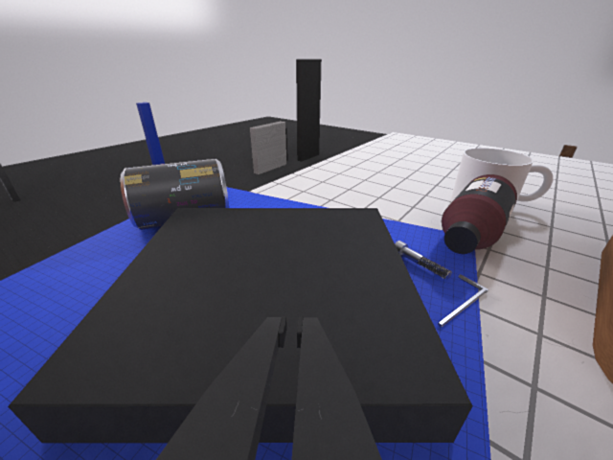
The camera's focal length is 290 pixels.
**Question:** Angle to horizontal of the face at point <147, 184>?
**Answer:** 45 deg

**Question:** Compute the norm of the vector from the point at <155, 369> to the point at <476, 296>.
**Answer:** 0.251 m

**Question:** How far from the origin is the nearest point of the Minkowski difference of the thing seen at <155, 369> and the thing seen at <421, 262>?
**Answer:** 0.011 m

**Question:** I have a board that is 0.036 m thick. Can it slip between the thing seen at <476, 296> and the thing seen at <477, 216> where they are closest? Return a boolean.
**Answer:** False

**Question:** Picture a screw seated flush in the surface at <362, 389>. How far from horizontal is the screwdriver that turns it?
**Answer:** 90 deg

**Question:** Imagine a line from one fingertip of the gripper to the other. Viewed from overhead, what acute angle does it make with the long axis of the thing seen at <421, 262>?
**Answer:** 51 deg

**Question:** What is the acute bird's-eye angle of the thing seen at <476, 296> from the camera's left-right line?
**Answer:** 35 deg

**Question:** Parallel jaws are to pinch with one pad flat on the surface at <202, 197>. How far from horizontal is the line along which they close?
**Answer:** 8 deg

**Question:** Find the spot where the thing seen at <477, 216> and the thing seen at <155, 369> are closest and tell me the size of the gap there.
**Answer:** 0.058 m

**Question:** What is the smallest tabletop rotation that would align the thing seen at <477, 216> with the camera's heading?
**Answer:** 39 deg

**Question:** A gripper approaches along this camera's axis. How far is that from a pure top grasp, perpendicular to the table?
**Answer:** 59 deg

